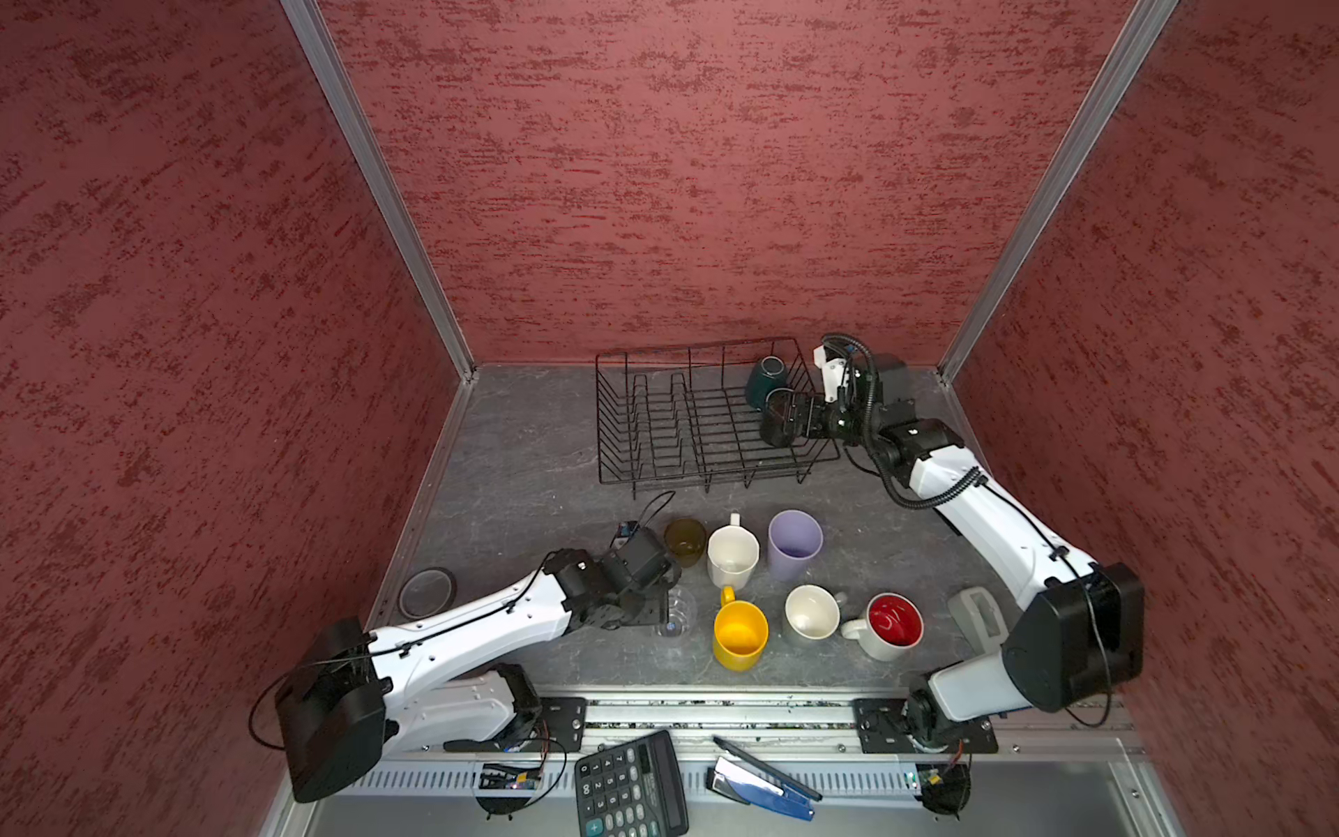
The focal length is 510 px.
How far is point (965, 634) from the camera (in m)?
0.84
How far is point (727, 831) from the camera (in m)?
0.68
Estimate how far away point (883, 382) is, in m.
0.62
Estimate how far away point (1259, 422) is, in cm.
59.7
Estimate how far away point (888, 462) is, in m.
0.59
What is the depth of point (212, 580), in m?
0.60
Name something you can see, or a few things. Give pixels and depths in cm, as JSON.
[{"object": "dark green ceramic mug", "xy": [770, 374], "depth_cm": 105.0}, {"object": "white mug red inside", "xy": [892, 625], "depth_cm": 83.6}, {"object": "lilac plastic cup", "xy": [797, 536], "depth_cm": 85.4}, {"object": "black calculator", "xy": [633, 787], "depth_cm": 68.7}, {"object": "blue black stapler", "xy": [734, 775], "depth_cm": 70.1}, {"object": "white ceramic mug", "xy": [732, 549], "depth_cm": 87.7}]
